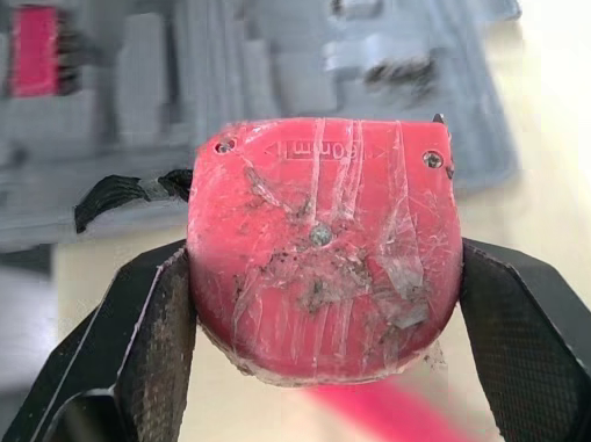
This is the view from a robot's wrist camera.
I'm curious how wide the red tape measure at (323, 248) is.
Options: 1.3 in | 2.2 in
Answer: 2.2 in
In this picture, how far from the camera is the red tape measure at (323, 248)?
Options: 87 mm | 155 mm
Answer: 87 mm
